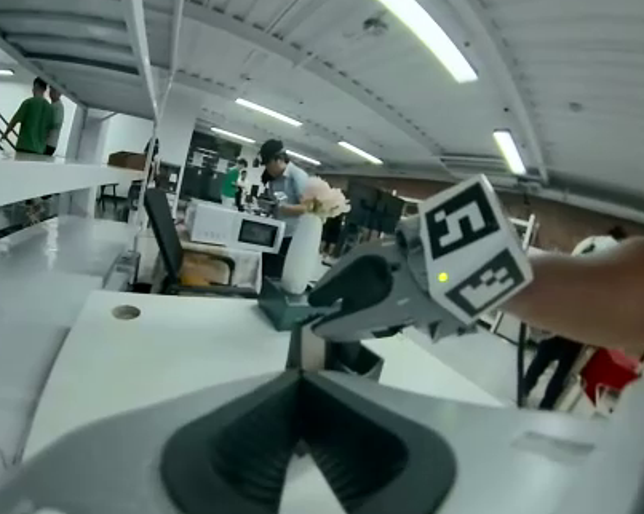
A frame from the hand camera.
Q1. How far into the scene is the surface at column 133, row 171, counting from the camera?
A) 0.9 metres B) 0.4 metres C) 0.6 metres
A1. A

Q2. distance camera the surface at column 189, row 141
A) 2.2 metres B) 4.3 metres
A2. B

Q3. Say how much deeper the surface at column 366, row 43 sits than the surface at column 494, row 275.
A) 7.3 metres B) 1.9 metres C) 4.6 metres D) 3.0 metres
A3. B

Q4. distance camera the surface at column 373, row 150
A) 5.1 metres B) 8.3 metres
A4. A

